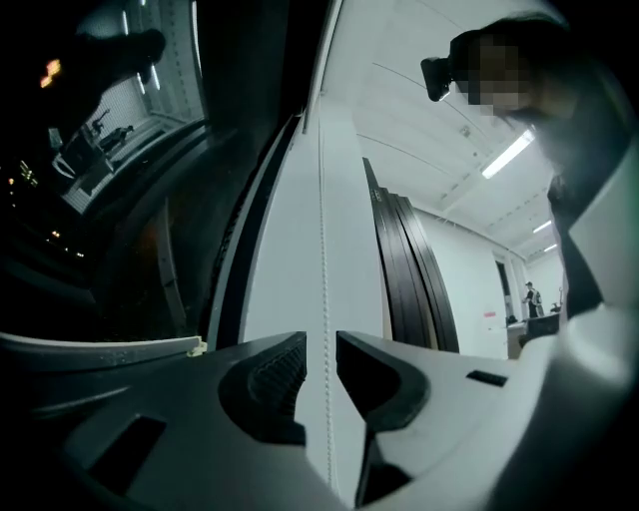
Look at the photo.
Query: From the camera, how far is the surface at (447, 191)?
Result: 74.0 inches
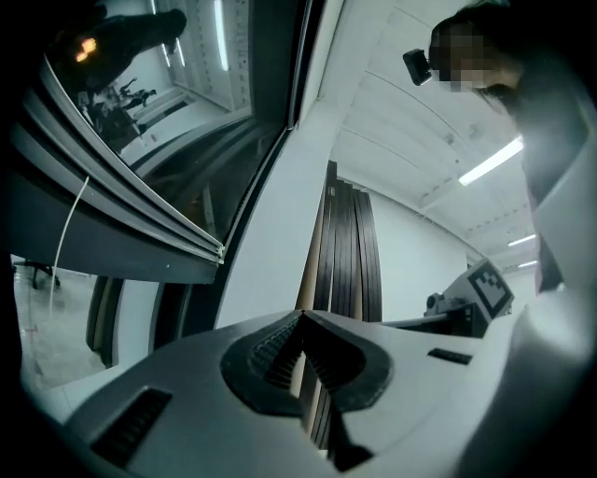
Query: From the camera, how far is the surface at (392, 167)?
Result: 70.2 inches
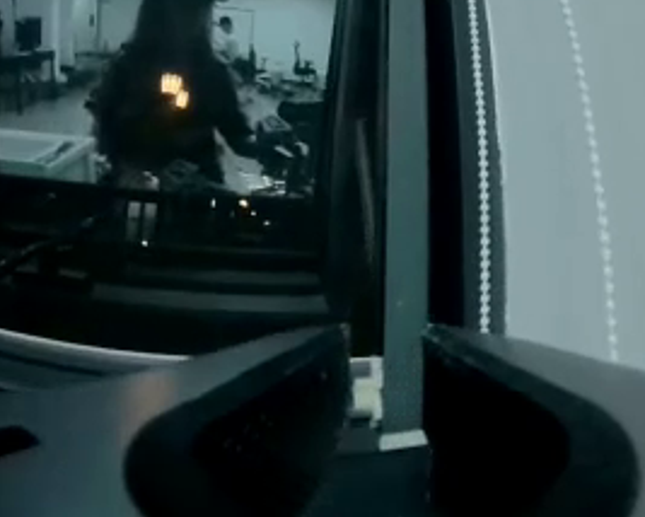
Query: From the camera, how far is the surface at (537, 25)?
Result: 6.2 inches
